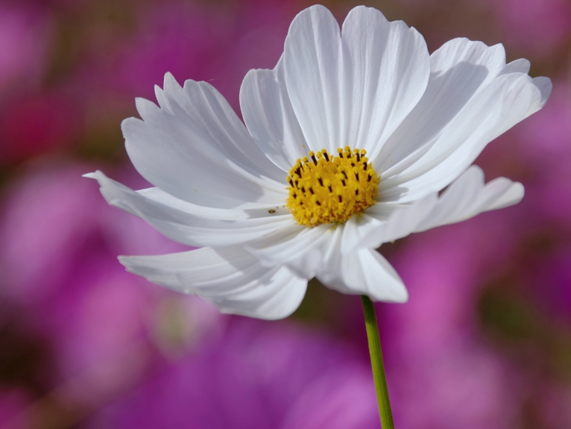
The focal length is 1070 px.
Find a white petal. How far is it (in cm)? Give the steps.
Pixel: (196, 216)
Edges: (86, 175), (287, 235)
Apparent size = √((287 - 86)² + (235 - 175)²) = 210 px
Real size ≈ 3.4 cm
Distance from the camera = focal length × real size / apparent size = 1070 × 3.4 / 210 = 17.3 cm
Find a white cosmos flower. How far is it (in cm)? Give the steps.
Pixel: (304, 120)
Edges: (121, 258), (545, 78)
Apparent size = √((545 - 121)² + (258 - 78)²) = 461 px
Real size ≈ 7.8 cm
Distance from the camera = focal length × real size / apparent size = 1070 × 7.8 / 461 = 18.1 cm
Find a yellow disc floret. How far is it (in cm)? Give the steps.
Pixel: (331, 186)
Edges: (287, 203), (374, 171)
Apparent size = √((374 - 287)² + (203 - 171)²) = 93 px
Real size ≈ 1.6 cm
Distance from the camera = focal length × real size / apparent size = 1070 × 1.6 / 93 = 18.4 cm
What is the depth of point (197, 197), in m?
0.179
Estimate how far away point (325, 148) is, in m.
0.198
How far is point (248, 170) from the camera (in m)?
0.193
